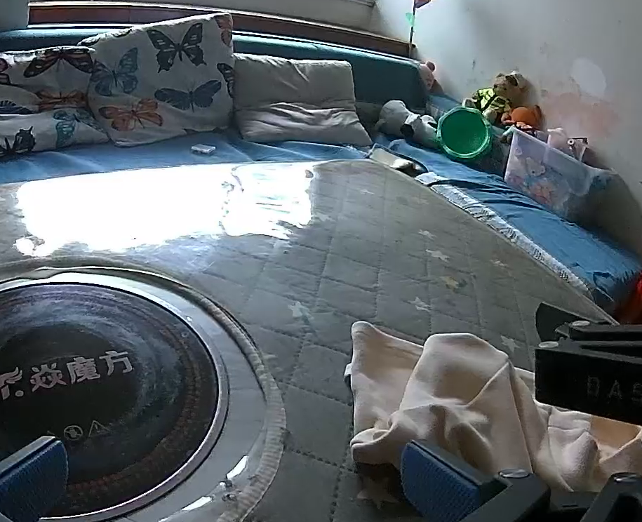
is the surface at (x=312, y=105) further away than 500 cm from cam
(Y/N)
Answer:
N
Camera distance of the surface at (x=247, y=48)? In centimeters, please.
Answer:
Its depth is about 207.5 cm.
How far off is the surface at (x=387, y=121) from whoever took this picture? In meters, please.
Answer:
2.362 m from the camera.
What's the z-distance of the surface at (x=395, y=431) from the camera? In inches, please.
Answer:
Somewhere near 11.0 in.
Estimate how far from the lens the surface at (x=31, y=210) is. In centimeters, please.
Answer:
Looks like 49.0 cm.
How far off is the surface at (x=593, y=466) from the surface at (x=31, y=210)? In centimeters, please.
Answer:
Roughly 55.4 cm in a straight line.
